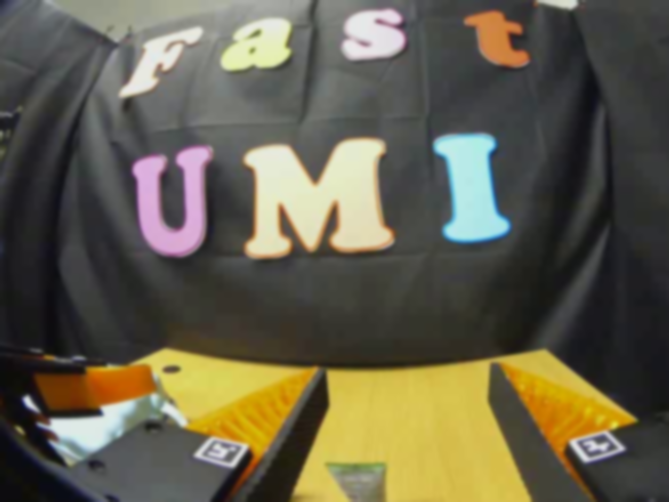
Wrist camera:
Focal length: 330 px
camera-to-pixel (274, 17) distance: 86.1cm
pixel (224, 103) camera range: 84.6cm
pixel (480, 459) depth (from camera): 38.5cm
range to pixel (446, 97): 78.1cm
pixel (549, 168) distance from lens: 69.4cm
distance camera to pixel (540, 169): 70.0cm
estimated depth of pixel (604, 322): 67.4cm
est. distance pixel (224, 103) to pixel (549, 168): 95.8cm
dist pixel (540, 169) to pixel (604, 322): 54.3cm
